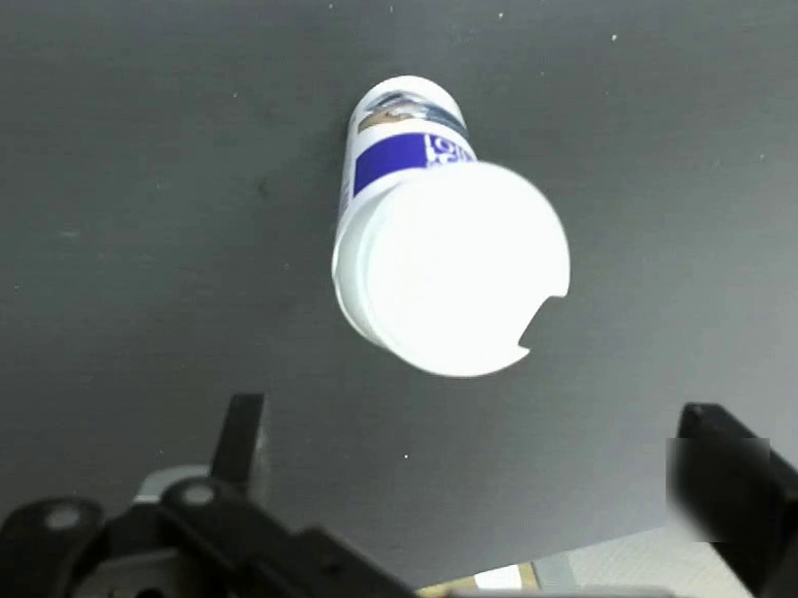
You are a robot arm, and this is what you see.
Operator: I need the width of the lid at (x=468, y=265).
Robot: 5.8 cm.
